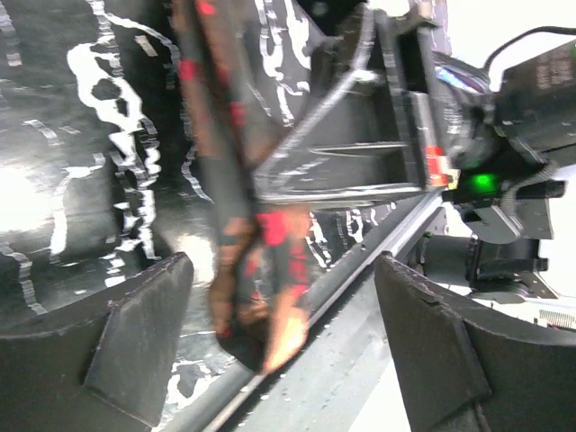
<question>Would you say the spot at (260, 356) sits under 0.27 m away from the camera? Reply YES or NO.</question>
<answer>YES</answer>
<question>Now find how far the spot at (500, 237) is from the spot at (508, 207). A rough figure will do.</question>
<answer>The 3D distance between the spot at (508, 207) and the spot at (500, 237) comes to 0.03 m.</answer>
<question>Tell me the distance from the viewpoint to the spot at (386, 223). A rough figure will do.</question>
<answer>The distance between the lens and the spot at (386, 223) is 0.41 m.</answer>
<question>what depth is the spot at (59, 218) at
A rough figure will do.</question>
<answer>In camera coordinates, the spot at (59, 218) has a depth of 0.16 m.</answer>
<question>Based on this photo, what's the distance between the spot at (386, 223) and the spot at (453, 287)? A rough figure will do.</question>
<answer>The distance separating the spot at (386, 223) and the spot at (453, 287) is roughly 0.12 m.</answer>
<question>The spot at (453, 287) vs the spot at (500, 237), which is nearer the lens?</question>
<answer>In this photo, of the spot at (453, 287) and the spot at (500, 237), the one closer to the camera is the spot at (500, 237).</answer>
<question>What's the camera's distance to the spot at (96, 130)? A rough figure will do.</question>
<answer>The z-distance from the camera to the spot at (96, 130) is 0.17 m.</answer>
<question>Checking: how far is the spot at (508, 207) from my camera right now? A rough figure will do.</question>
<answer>The camera is separated from the spot at (508, 207) by 0.25 m.</answer>
